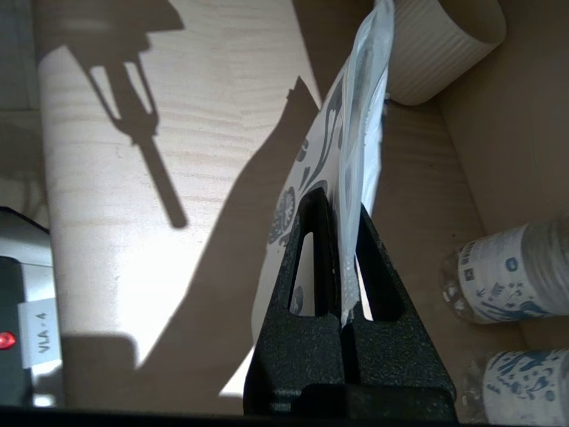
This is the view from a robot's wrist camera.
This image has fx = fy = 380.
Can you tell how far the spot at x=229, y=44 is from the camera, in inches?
12.4 in
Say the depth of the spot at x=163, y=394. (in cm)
21.6 cm
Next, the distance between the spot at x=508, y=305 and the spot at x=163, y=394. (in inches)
9.5 in
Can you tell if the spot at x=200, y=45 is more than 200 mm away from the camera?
Yes
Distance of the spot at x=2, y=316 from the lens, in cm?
60.9 cm
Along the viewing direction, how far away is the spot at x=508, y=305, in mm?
272 mm
